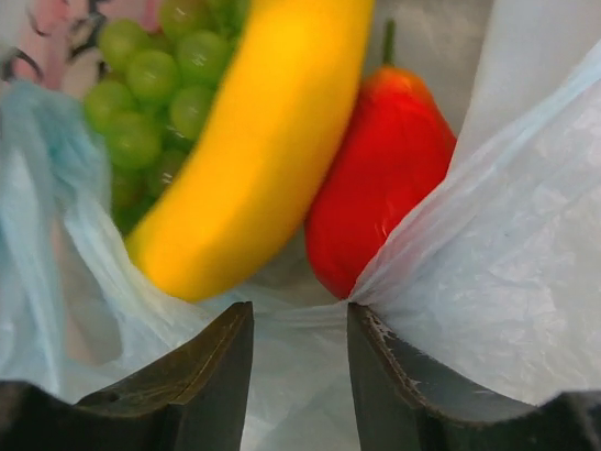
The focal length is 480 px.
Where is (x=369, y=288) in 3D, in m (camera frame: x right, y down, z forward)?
(0.019, 0.018, 0.134)

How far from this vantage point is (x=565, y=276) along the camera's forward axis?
0.13 metres

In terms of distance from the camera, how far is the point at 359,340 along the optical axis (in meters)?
0.12

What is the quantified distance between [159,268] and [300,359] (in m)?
0.06

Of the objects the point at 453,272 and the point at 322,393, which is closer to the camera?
the point at 453,272

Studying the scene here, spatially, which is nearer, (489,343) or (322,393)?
(489,343)

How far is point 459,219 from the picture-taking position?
0.419ft

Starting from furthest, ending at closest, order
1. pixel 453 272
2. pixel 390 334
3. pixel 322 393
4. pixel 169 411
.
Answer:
pixel 322 393 > pixel 453 272 > pixel 390 334 > pixel 169 411

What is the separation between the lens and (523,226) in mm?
129

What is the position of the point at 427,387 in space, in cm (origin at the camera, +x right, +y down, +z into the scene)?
(2.1, 2.7, 7.9)

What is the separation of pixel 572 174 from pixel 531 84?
27 millimetres

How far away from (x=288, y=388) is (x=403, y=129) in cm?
9.0

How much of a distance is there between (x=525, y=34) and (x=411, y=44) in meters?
0.05

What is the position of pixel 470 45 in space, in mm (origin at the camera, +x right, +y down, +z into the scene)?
(59, -62, 165)

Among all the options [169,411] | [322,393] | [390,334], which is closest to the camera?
[169,411]

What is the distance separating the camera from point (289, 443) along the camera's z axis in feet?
0.51

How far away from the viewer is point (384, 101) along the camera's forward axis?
0.435 ft

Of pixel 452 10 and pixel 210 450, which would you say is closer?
pixel 210 450

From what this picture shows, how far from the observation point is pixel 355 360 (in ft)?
0.41

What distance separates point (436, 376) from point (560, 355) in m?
0.06

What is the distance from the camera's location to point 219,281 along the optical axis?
13.2 cm

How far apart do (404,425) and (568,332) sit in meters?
0.08

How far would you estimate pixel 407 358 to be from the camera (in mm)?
95
